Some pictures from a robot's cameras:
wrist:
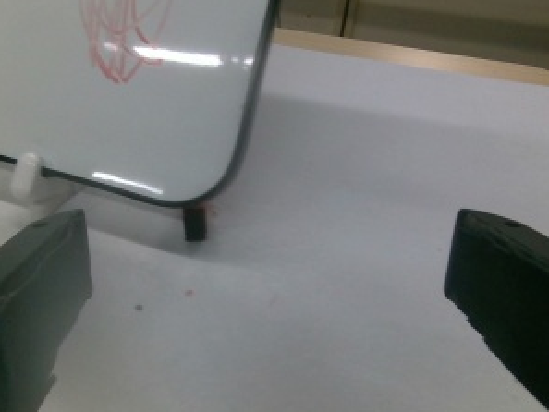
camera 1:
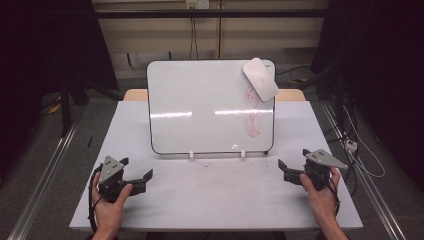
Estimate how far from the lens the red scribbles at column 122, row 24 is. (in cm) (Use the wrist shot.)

17.7 cm

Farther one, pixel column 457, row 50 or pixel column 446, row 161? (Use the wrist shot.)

pixel column 457, row 50

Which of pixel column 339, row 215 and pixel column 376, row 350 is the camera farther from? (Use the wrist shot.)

pixel column 339, row 215

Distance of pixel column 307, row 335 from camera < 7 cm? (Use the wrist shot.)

no

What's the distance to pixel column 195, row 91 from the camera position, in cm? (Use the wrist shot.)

17.1 cm

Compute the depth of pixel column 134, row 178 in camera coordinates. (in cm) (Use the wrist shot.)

17.6 cm

